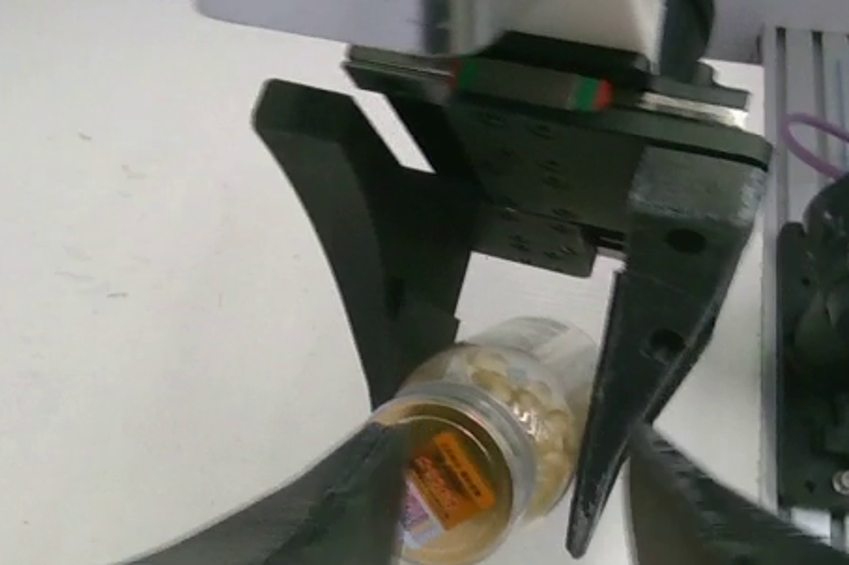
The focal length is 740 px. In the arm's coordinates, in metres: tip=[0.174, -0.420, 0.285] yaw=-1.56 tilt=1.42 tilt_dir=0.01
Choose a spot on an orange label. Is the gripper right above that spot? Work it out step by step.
Orange label: pixel (455, 489)
Spot straight below the gripper: (512, 450)
Gap right in the picture: about -0.012 m
Gap up in the picture: about -0.007 m
Picture right, in the arm's axes = (cos(yaw), sin(yaw)) = (cos(-1.56), sin(-1.56)) = (0.011, -1.000)
Picture up, in the arm's axes = (-sin(yaw), cos(yaw)) = (1.000, 0.011)
Move = gap right * picture right + gap up * picture up = -0.012 * (0.011, -1.000) + (-0.007) * (1.000, 0.011) = (-0.007, 0.012) m
Goal = tip + move = (0.174, -0.420) + (-0.007, 0.012) = (0.167, -0.408) m
Length of the move = sqrt((-0.007)^2 + 0.012^2) = 0.014 m
Lined up (within 0.02 m)? 0.014 < 0.02, so yes
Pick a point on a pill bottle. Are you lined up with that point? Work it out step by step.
Pill bottle: pixel (496, 408)
Spot straight below the gripper: (512, 450)
Gap right in the picture: about -0.003 m
Gap up in the picture: about 0.011 m
Picture right, in the arm's axes = (cos(yaw), sin(yaw)) = (cos(-1.56), sin(-1.56)) = (0.011, -1.000)
Picture up, in the arm's axes = (-sin(yaw), cos(yaw)) = (1.000, 0.011)
Move = gap right * picture right + gap up * picture up = -0.003 * (0.011, -1.000) + 0.011 * (1.000, 0.011) = (0.011, 0.003) m
Goal = tip + move = (0.174, -0.420) + (0.011, 0.003) = (0.185, -0.417) m
Length of the move = sqrt(0.011^2 + 0.003^2) = 0.011 m
Lined up (within 0.02 m)? 0.011 < 0.02, so yes
